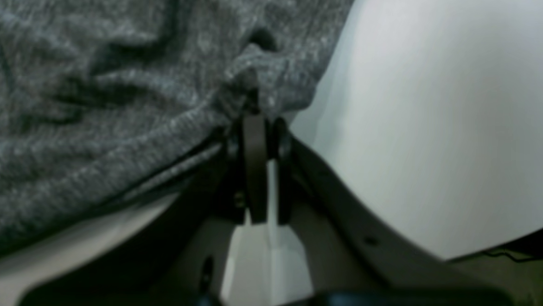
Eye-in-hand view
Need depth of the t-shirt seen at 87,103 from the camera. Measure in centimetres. 13.4 cm
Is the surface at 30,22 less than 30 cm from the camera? yes
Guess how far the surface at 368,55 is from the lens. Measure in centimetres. 15.5 cm
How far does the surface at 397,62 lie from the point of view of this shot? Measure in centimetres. 15.7 cm
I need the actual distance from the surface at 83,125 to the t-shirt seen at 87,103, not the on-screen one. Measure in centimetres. 1.2 cm
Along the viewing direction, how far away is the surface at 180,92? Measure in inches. 5.4 in
